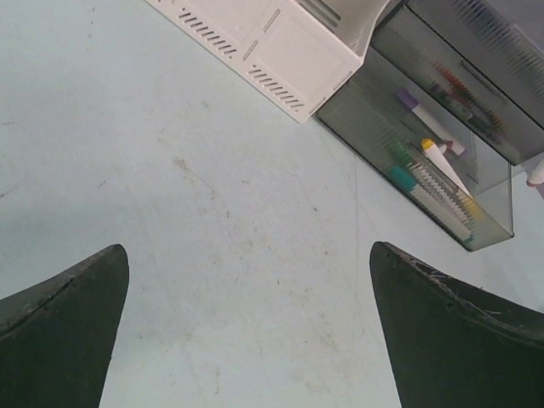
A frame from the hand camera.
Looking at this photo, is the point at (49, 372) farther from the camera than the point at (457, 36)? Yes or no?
no
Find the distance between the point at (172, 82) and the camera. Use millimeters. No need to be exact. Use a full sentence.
The distance between the lens and the point at (172, 82) is 347 millimeters.
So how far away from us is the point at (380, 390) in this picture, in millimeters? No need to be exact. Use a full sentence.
The camera is separated from the point at (380, 390) by 321 millimeters.
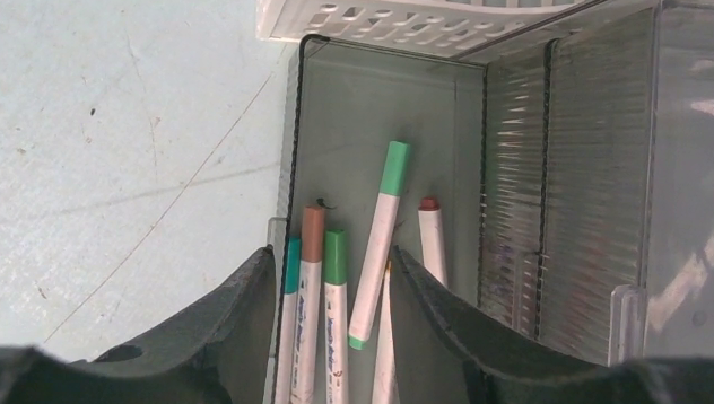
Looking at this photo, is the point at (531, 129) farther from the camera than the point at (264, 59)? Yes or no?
no
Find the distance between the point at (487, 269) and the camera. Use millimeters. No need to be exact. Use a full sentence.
The distance between the lens and the point at (487, 269) is 248 millimeters.
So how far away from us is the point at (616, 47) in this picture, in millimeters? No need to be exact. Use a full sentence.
The camera is separated from the point at (616, 47) by 160 millimeters.
